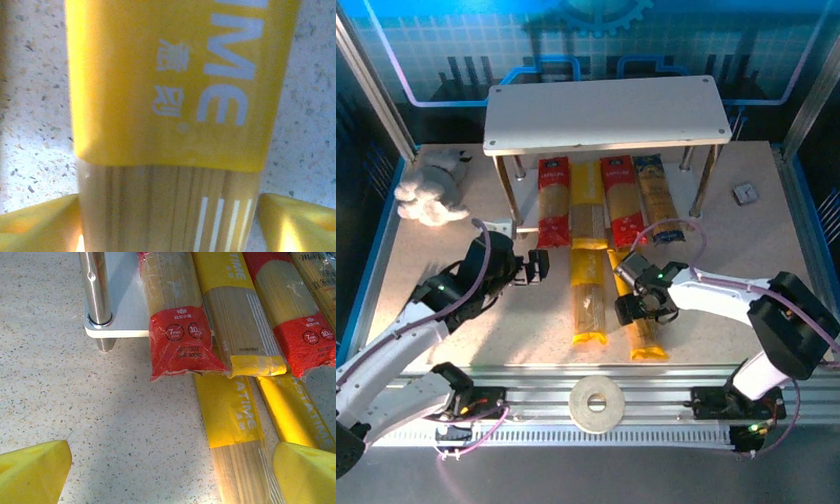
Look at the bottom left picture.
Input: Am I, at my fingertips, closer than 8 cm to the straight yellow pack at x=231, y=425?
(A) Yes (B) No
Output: (B)
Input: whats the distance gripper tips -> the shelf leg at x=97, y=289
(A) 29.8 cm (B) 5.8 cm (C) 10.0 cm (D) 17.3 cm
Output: (D)
